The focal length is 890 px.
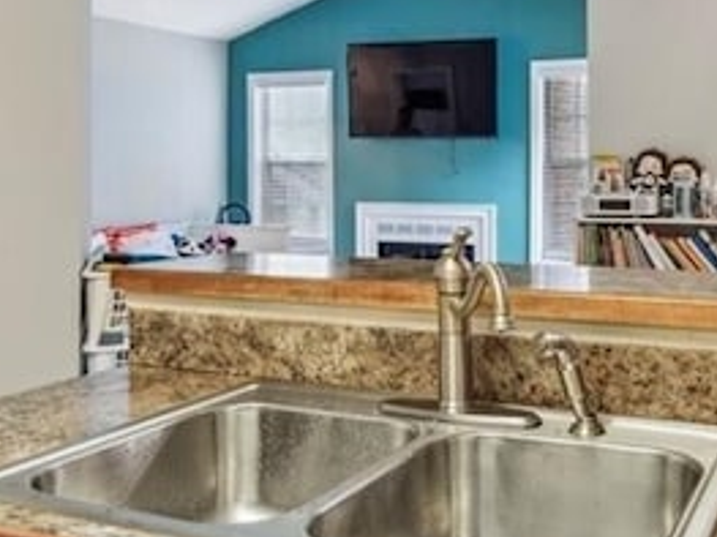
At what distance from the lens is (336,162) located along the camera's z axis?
7.38 metres

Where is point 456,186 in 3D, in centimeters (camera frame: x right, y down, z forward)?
(77, -63, 679)

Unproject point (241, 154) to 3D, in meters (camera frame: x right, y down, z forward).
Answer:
(-0.96, -1.00, 7.85)

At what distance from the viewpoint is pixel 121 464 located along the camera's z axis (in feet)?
4.21

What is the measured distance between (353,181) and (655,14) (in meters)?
3.52

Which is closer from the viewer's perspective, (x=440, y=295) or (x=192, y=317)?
(x=440, y=295)

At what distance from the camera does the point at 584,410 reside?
117 cm

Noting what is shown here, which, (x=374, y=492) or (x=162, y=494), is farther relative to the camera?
(x=162, y=494)

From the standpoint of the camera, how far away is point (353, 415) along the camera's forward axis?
4.36 ft

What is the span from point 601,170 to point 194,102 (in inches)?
168

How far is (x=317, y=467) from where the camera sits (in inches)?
53.5

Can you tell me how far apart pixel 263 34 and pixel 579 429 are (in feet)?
22.8

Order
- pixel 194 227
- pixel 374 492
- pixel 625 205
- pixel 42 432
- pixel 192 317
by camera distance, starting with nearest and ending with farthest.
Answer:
pixel 374 492
pixel 42 432
pixel 192 317
pixel 625 205
pixel 194 227

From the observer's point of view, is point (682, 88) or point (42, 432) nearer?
point (42, 432)

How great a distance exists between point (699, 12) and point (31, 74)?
3005mm

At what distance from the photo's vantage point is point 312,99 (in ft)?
24.6

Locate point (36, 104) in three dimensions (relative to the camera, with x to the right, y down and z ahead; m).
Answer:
(-0.86, -0.46, 2.61)

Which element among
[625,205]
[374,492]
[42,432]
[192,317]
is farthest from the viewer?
[625,205]

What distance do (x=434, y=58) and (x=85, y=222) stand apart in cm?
426

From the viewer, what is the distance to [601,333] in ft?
4.13

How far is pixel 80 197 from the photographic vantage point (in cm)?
275

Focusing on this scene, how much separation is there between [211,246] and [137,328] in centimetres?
503

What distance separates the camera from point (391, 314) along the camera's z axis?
144 centimetres
